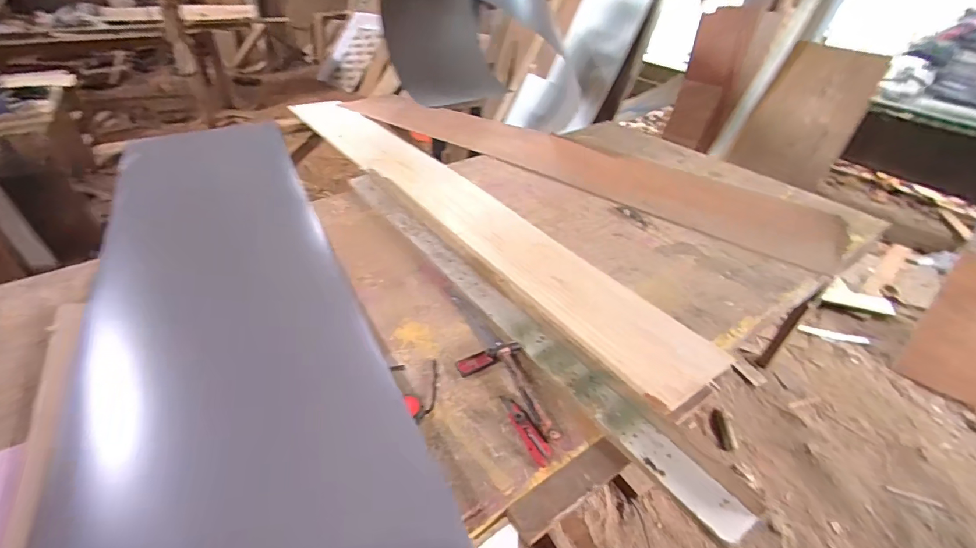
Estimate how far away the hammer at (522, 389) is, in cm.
89.5
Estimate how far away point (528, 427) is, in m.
0.830
